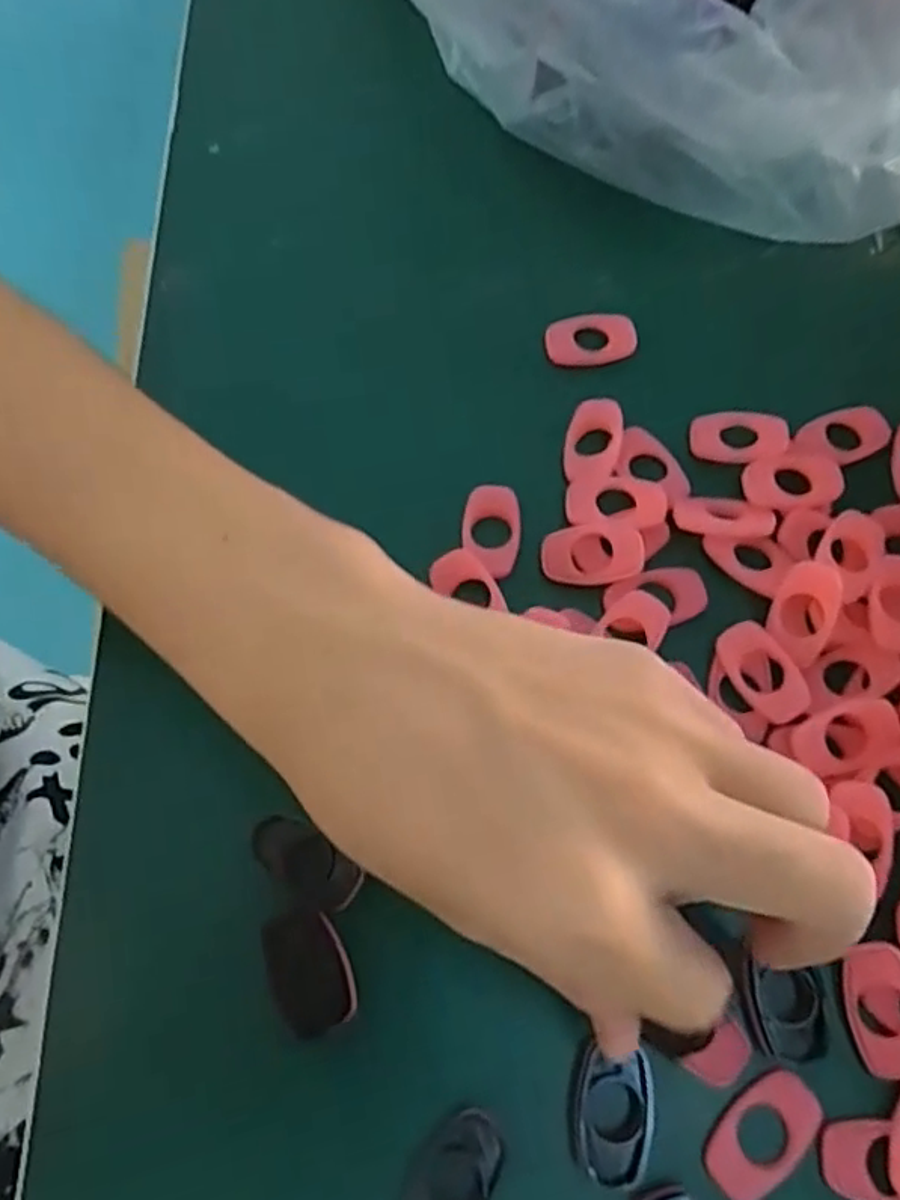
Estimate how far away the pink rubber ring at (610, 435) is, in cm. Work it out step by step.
Edge pixels: (600, 399), (587, 479)
Physical span ≈ 2.7 cm
Apparent span = √((600 - 587)² + (479 - 399)²) = 81 px
Focal length ≈ 840 px
Depth = focal length · physical span / apparent span = 840 · 2.7 / 81 = 28.0 cm
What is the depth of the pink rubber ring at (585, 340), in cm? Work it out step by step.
Edge pixels: (544, 346), (637, 334)
Physical span ≈ 3.4 cm
Apparent span = √((637 - 544)² + (346 - 334)²) = 94 px
Depth = focal length · physical span / apparent span = 840 · 3.4 / 94 = 30.4 cm
